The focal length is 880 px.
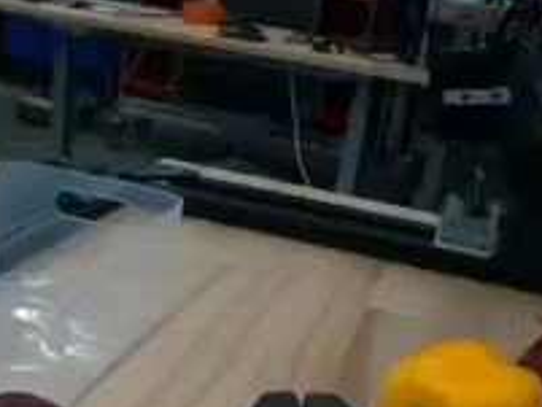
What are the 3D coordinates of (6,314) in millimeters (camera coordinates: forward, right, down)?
(557, -172, 72)

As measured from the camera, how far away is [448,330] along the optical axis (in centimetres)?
63.9

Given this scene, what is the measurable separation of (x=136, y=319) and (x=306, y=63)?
7.782ft

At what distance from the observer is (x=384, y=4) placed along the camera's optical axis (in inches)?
138.09

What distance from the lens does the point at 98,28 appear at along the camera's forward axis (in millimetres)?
3144

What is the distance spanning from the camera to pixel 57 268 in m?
0.65

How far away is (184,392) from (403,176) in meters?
2.67

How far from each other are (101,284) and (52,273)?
1.46 inches

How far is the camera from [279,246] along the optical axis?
30.05 inches

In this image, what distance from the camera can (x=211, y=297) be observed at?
63.5 centimetres

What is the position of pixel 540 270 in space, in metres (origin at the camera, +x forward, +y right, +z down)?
(0.735, 0.224, 0.057)

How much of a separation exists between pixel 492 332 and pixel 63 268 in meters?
0.32

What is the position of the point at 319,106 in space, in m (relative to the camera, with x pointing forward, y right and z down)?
(3.359, 0.178, -0.358)

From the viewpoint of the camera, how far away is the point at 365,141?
3110 millimetres

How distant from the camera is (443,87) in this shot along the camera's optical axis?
0.60m

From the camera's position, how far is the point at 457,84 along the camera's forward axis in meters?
0.59
